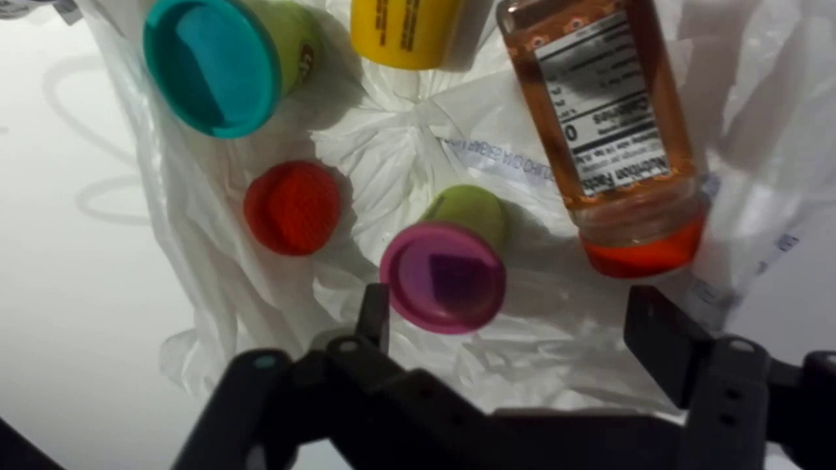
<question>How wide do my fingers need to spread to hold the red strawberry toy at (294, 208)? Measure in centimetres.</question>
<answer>4.5</answer>
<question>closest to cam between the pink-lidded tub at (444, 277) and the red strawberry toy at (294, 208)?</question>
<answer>pink-lidded tub</answer>
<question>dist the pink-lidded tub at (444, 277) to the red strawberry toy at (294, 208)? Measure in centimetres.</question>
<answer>8.0</answer>
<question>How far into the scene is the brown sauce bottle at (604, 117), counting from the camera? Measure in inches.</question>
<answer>6.0</answer>
